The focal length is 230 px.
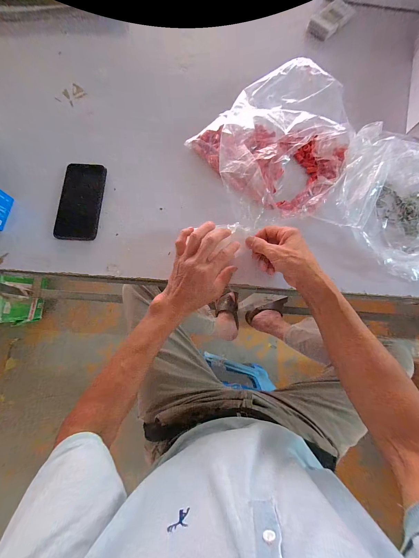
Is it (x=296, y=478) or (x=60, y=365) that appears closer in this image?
(x=296, y=478)

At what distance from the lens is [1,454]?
1.15 meters

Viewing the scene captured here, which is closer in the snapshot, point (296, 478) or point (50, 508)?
point (50, 508)

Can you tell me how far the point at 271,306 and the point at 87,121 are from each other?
0.83 m

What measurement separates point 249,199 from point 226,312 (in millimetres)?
539

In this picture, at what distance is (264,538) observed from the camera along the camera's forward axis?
194 millimetres

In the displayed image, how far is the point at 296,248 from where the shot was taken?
0.35 meters

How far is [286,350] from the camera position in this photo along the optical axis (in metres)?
1.09

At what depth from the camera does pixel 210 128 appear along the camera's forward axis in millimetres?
445

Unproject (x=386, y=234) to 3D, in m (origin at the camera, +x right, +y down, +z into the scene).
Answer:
(0.342, -0.086, 0.437)

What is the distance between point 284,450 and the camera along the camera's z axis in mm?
346

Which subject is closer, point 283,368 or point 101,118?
point 101,118

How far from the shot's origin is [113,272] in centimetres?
41.7

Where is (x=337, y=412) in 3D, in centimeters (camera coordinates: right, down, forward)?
(28.1, 29.5, 50.0)

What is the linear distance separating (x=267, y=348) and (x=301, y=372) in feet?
0.59

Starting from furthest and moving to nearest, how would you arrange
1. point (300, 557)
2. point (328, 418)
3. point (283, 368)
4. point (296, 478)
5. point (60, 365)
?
1. point (60, 365)
2. point (283, 368)
3. point (328, 418)
4. point (296, 478)
5. point (300, 557)

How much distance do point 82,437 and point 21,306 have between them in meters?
1.06

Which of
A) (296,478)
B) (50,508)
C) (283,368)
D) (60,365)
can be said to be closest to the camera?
(50,508)

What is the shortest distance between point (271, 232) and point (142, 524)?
39.7 cm

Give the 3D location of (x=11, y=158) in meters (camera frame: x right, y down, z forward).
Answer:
(-0.429, -0.262, 0.491)

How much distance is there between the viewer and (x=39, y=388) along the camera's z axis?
4.102ft

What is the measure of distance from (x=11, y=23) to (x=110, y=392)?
902 mm

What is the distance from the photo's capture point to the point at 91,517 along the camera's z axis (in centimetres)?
21.7
